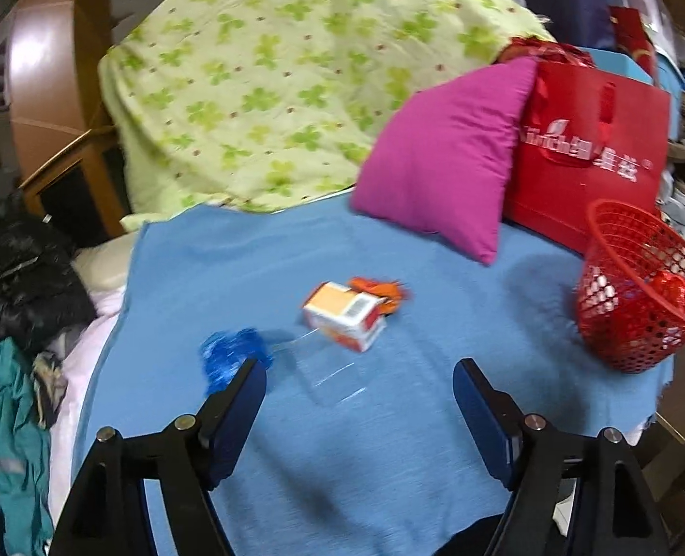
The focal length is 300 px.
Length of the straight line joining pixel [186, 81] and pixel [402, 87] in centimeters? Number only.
72.5
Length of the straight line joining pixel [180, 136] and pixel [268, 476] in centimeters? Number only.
96.5
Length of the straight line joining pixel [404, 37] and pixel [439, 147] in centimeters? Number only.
48.0
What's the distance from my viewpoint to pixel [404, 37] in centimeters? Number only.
60.5
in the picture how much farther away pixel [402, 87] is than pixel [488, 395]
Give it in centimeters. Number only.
62.9
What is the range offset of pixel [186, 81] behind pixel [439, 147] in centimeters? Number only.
31.9
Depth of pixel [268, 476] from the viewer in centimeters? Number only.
22.4
